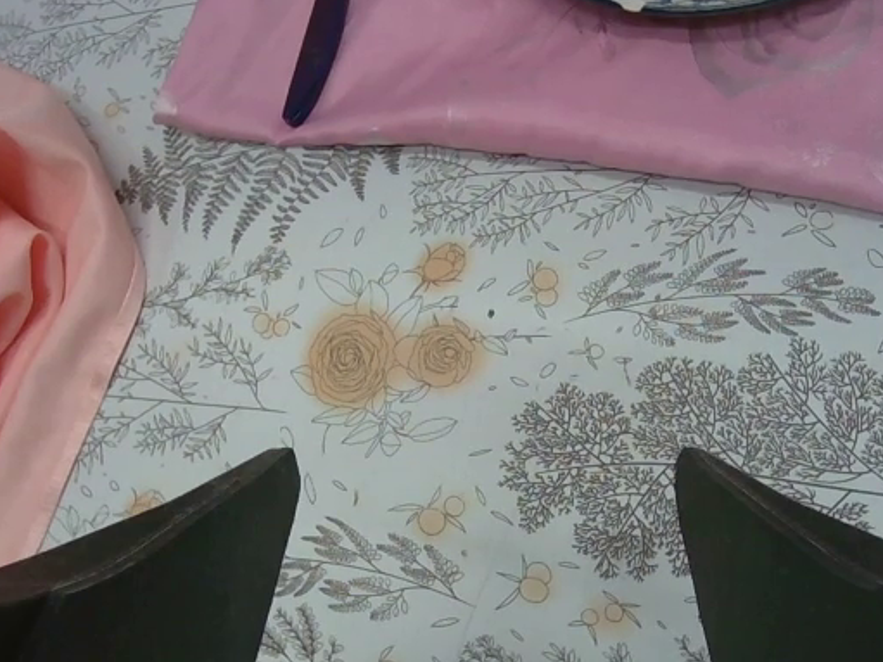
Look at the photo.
how far r the fingers from the cloth at pixel (37, 258)
1: 551 mm
2: 276 mm
2
